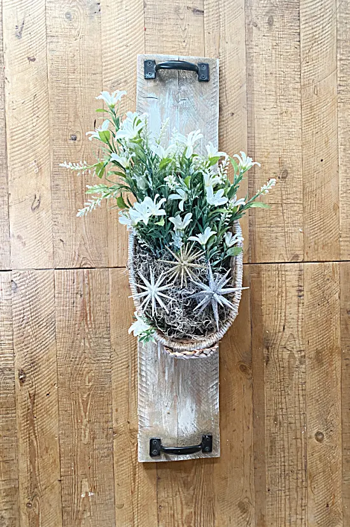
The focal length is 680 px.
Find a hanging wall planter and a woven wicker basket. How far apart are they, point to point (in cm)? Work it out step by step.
Hanging wall planter: at (176, 243), depth ≈ 111.2 cm
Woven wicker basket: at (199, 342), depth ≈ 113.1 cm
Offset in the image plane ≈ 16.8 cm
Depth offset = 113.1 - 111.2 = 1.9 cm
Distance = √(offset in the image plane² + depth offset²) = √(16.8² + 1.9²) = 16.9 cm
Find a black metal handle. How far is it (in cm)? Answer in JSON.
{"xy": [176, 65], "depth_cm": 124.8}
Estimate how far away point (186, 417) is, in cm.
127.4
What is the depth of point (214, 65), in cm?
127.2
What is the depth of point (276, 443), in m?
1.328
